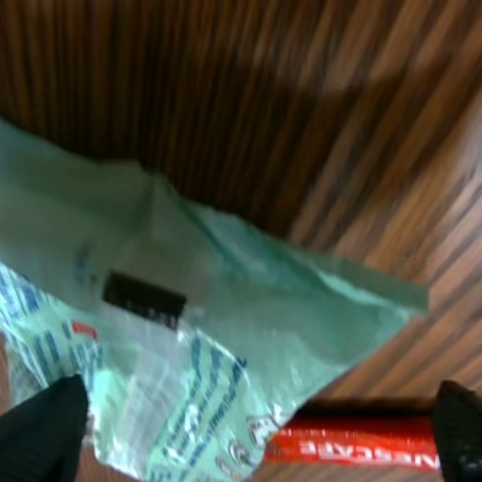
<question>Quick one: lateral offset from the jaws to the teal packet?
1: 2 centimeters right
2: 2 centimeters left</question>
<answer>2</answer>
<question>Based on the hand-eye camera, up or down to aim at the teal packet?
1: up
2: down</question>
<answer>1</answer>
